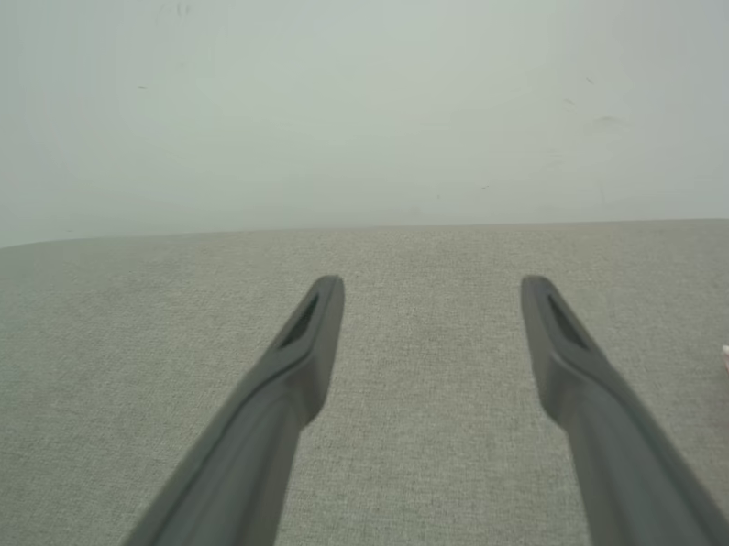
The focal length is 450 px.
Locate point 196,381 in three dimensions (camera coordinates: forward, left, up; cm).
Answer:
(34.4, 12.0, -7.8)

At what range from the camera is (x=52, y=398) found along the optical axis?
0.358m

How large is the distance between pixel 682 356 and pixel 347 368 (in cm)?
23.4

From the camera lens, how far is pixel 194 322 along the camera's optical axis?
40.6cm

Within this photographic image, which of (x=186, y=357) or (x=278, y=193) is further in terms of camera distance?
(x=278, y=193)

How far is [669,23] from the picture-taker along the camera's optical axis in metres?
0.467

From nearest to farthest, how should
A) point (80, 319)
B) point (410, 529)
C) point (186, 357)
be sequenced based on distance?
1. point (410, 529)
2. point (186, 357)
3. point (80, 319)

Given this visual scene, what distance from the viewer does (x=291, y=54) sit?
0.602 m

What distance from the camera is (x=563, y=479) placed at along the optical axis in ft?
0.754

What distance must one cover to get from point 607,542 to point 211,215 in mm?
785

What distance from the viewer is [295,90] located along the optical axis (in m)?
0.628

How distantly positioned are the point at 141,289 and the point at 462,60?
457 millimetres

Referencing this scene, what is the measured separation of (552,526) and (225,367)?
0.245 m

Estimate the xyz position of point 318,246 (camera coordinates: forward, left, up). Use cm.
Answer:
(50.4, 4.9, 3.0)

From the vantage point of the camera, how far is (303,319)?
9.4 centimetres

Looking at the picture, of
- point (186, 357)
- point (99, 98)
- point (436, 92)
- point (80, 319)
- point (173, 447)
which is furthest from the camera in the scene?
point (99, 98)

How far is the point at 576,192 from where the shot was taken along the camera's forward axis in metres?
0.603

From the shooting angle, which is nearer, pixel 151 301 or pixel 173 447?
pixel 173 447

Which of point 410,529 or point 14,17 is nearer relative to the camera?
point 410,529

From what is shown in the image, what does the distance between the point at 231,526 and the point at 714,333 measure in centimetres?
35.3

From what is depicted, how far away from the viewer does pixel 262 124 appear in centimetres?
66.7

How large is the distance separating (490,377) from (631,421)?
0.771ft

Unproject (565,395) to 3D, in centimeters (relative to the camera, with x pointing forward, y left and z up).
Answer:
(7.7, -3.6, -2.2)
